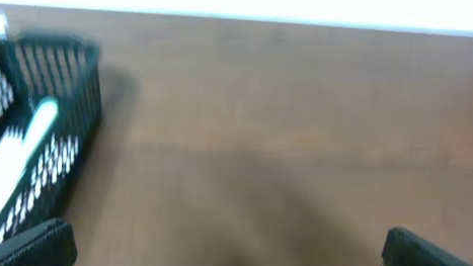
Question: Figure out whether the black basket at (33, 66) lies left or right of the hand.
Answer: left

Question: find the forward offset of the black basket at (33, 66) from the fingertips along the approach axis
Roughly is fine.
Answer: 30 centimeters

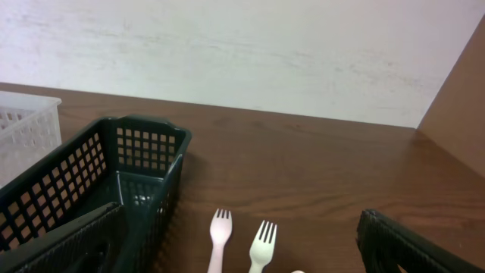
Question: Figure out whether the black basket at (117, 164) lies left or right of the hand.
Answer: left

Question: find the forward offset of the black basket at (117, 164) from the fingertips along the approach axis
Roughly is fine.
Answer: 23 centimeters

